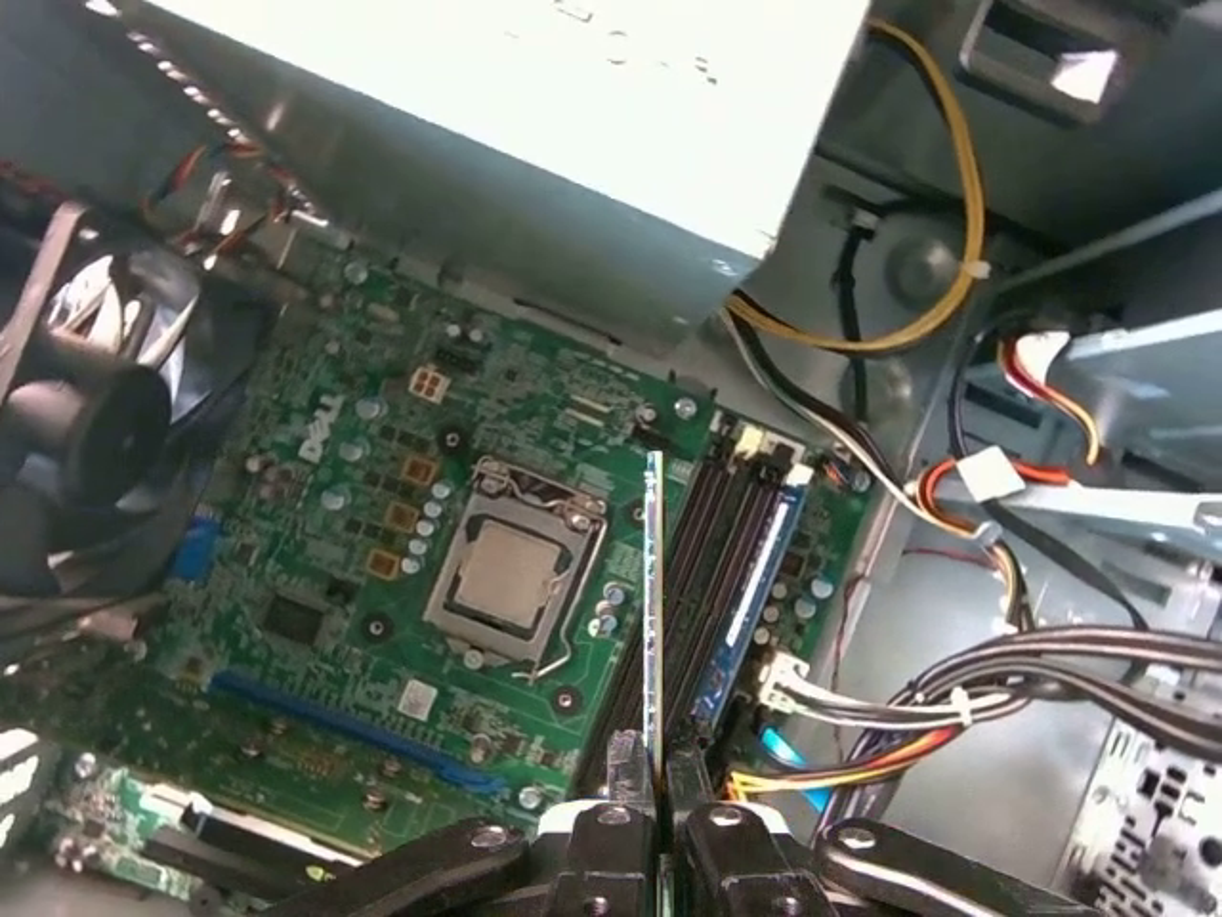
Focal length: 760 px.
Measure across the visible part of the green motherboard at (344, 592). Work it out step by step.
True size ≈ 17.9 cm
Edges: (256, 812), (461, 301)
Size in the image = √((461 − 256)² + (812 − 301)²) = 551 px
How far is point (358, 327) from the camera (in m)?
0.279
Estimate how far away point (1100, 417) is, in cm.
27.5
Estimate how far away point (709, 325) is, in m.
0.295
